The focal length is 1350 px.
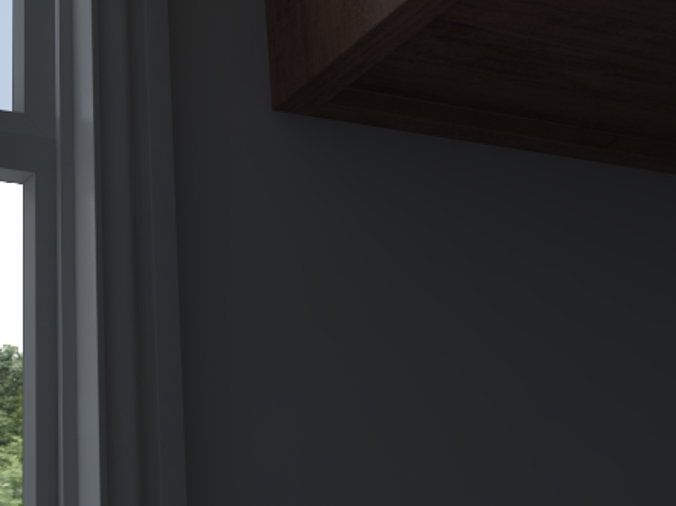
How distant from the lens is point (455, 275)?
4.20ft

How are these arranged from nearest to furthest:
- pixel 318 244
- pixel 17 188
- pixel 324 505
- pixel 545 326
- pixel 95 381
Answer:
pixel 95 381 < pixel 324 505 < pixel 318 244 < pixel 545 326 < pixel 17 188

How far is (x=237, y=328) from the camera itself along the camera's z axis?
1.14 meters

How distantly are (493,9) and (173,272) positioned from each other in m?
0.34

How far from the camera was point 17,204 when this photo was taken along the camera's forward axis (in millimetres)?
14453

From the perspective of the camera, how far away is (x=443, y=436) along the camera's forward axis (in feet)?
3.99

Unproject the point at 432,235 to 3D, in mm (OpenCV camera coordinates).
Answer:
(87, -17, 1280)

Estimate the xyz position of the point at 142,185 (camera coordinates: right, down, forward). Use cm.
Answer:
(-16, -6, 112)

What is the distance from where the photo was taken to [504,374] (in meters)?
1.27

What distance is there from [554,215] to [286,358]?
1.17ft

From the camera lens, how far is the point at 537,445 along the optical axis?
127 centimetres

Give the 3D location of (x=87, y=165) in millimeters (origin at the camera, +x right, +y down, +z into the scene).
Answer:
(-206, -72, 1101)

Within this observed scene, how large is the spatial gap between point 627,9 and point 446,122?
214mm

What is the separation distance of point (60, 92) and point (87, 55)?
4cm

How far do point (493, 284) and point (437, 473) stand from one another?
20 cm

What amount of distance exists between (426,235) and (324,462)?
0.82ft

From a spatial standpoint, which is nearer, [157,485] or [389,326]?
[157,485]

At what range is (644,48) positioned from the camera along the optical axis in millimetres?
1217

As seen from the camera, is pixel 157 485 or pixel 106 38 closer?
pixel 157 485

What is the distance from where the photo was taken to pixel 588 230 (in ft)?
4.54

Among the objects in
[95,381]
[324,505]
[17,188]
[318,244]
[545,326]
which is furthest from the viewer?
[17,188]

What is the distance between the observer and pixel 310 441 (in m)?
1.14

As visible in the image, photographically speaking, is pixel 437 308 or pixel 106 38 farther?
pixel 437 308
